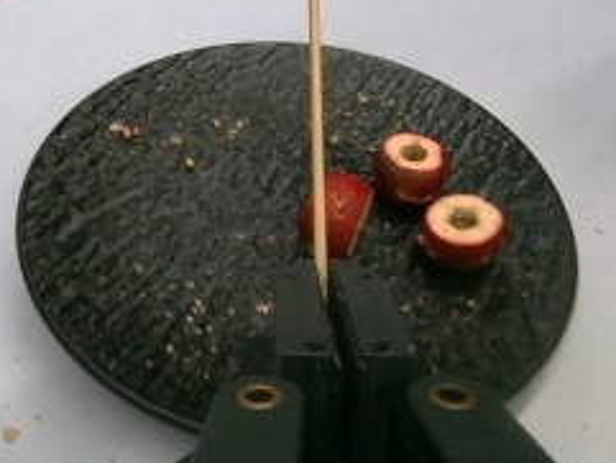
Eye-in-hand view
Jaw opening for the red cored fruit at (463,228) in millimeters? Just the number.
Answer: 28
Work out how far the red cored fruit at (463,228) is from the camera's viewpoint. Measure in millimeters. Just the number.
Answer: 208
